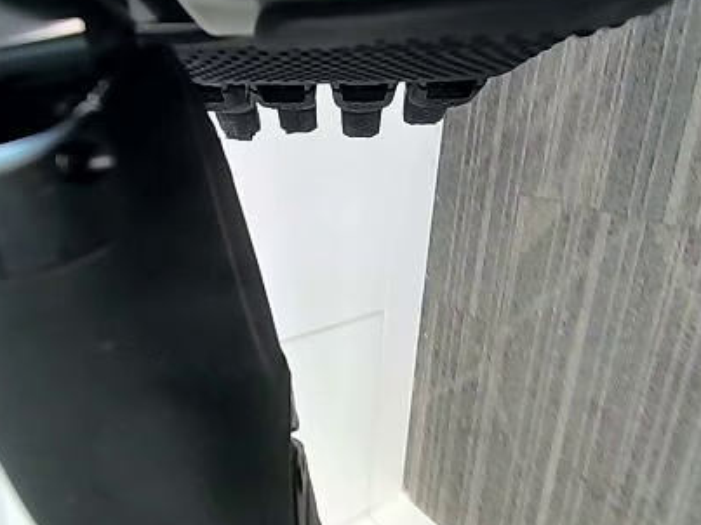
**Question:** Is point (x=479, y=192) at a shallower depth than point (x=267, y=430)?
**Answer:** No.

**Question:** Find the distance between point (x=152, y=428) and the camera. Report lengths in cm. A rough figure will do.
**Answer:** 6

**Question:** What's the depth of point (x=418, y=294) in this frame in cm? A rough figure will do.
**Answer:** 94

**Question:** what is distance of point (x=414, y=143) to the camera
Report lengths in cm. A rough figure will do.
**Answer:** 82

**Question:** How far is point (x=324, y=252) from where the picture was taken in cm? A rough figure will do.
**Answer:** 76

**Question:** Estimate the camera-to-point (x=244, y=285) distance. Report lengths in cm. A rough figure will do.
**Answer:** 6

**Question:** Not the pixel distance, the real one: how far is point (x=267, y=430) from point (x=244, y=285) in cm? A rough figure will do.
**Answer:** 2

